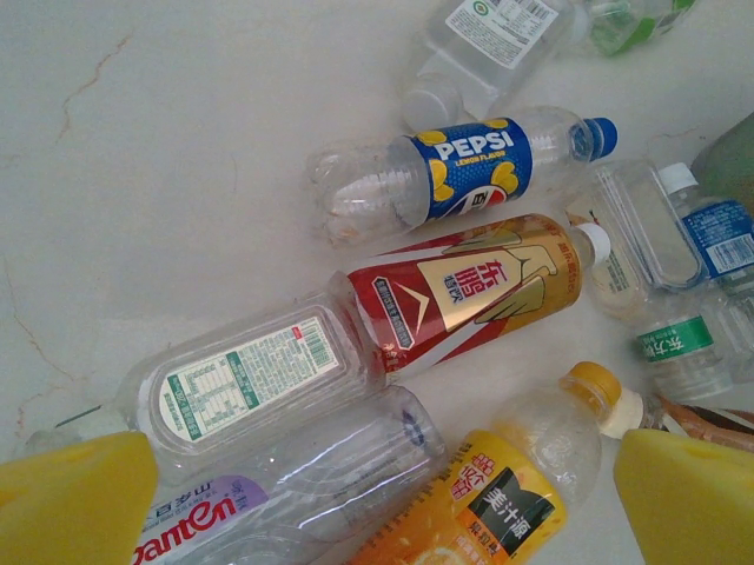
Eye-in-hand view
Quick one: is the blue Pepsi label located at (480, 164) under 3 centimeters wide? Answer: no
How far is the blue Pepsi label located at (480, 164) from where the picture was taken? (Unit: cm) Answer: about 28.0 centimeters
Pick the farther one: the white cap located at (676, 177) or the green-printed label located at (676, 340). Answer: the white cap
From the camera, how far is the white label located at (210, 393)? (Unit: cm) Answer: about 20.0 centimeters
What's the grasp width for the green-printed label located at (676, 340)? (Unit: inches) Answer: about 0.7 inches
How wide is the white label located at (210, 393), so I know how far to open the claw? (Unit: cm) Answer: about 2.8 centimeters
